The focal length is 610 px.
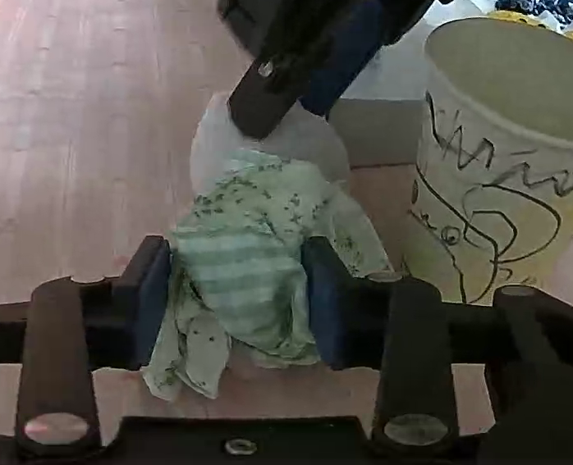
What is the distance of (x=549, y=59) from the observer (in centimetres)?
19.3

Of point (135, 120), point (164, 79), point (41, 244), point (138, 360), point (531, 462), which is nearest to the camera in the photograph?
point (531, 462)

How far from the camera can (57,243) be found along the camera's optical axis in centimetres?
21.7

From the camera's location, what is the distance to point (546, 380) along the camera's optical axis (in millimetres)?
72

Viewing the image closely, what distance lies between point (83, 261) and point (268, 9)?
128mm

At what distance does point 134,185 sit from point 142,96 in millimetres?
71

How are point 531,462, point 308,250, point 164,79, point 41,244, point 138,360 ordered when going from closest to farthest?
point 531,462, point 138,360, point 308,250, point 41,244, point 164,79

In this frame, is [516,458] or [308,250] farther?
[308,250]

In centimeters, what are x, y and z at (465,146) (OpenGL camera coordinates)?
(4.9, 2.2, -16.3)

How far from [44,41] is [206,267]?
257mm

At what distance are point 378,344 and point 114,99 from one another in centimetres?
23.0

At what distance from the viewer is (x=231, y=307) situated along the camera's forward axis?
0.135 m

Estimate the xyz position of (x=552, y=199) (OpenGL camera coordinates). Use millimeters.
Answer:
(74, 6, -160)

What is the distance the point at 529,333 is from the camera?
0.085 metres

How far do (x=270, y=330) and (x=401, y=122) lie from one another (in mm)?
151

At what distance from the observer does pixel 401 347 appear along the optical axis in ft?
0.274

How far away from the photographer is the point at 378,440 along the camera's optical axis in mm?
65

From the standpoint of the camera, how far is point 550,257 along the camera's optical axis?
183 mm

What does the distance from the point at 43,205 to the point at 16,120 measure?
0.064 metres

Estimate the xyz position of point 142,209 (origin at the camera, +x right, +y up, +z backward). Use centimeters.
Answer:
(-5.6, 0.8, -23.7)

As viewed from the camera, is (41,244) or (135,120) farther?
(135,120)

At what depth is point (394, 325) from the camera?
0.293 ft
